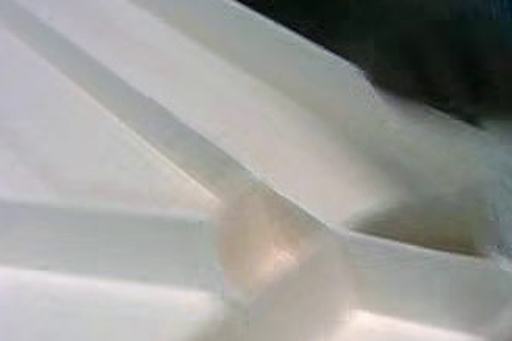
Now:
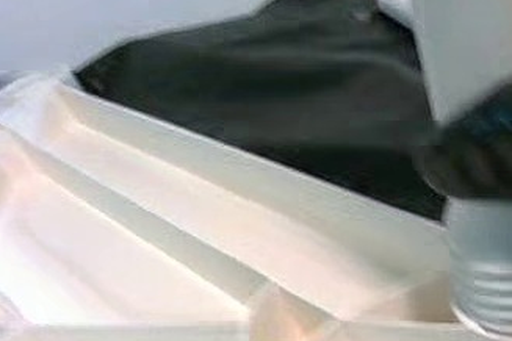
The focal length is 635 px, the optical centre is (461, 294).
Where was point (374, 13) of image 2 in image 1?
out of view
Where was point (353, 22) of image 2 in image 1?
out of view
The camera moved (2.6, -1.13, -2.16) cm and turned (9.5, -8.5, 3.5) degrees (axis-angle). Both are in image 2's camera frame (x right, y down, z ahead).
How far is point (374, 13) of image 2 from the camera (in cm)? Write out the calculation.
Match in image 1: out of view, so can't triangulate
Estimated depth ≈ 48.0 cm
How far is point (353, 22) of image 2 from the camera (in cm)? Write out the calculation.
Match in image 1: out of view, so can't triangulate
Estimated depth ≈ 46.7 cm
